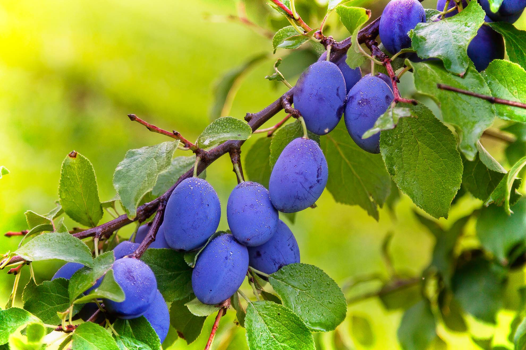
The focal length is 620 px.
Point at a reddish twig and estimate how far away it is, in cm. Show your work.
Pixel: (164, 132)
Endpoints: (128, 115), (197, 147)
Span in the image = √((197 − 128)² + (147 − 115)²) = 76 px
Real span ≈ 4.1 cm
Depth = focal length × real span / span in the image = 620 × 4.1 / 76 = 33.4 cm
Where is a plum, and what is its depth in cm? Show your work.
Pixel: (367, 110)
Endpoints: (360, 147), (372, 76)
Span in the image = √((372 − 360)² + (147 − 76)²) = 72 px
Real span ≈ 4.0 cm
Depth = focal length × real span / span in the image = 620 × 4.0 / 72 = 34.4 cm
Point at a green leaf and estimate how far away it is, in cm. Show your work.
Pixel: (424, 161)
Endpoints: (411, 106), (444, 217)
Span in the image = √((444 − 411)² + (217 − 106)²) = 116 px
Real span ≈ 6.3 cm
Depth = focal length × real span / span in the image = 620 × 6.3 / 116 = 33.7 cm
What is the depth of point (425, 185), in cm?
33.6
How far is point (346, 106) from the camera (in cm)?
35.1
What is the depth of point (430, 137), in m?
0.338
